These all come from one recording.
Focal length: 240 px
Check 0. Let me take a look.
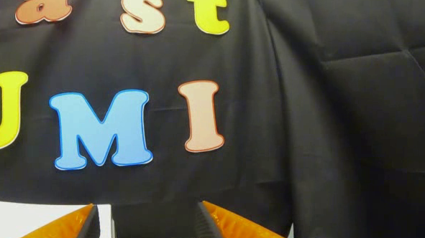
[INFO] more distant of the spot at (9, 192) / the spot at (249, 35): the spot at (249, 35)
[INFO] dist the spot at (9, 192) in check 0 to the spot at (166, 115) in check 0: 660 mm
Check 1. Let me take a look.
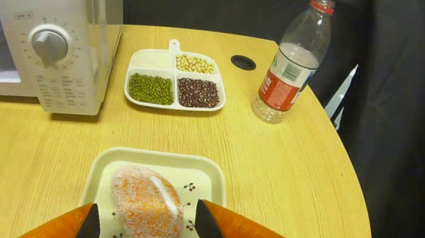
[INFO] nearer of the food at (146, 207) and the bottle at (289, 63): the food
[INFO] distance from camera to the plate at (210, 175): 273 mm
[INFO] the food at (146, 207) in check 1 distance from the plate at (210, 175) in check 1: 101 mm
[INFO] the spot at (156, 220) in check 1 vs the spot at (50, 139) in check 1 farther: the spot at (50, 139) in check 1
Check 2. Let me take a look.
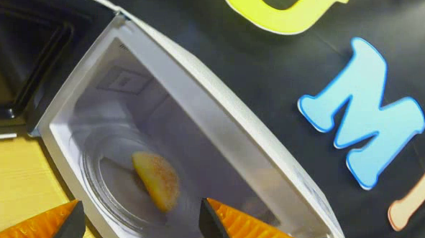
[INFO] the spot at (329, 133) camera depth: 510 mm
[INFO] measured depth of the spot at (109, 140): 338 mm
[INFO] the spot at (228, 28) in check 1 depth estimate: 586 mm
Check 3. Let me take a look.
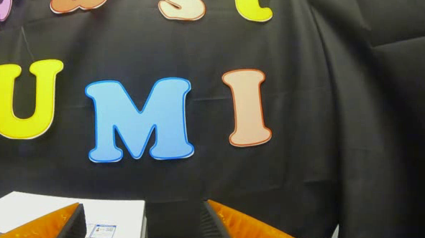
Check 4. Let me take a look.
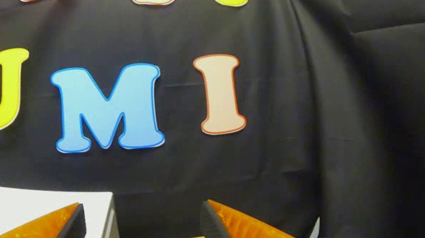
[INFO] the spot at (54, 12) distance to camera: 545 mm
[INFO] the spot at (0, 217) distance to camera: 262 mm
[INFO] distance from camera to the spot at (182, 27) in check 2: 575 mm
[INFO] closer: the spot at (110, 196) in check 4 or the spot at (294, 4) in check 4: the spot at (110, 196) in check 4
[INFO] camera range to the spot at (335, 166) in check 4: 640 mm
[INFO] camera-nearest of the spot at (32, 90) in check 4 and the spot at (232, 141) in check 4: the spot at (32, 90) in check 4
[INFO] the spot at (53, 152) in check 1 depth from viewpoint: 227 mm
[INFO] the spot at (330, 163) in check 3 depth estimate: 752 mm
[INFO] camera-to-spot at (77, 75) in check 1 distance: 206 mm
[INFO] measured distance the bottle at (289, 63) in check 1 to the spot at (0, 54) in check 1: 398 mm
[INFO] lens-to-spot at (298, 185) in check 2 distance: 165 mm
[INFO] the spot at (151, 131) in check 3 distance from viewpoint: 700 mm
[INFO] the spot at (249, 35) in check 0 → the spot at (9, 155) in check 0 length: 1107 mm
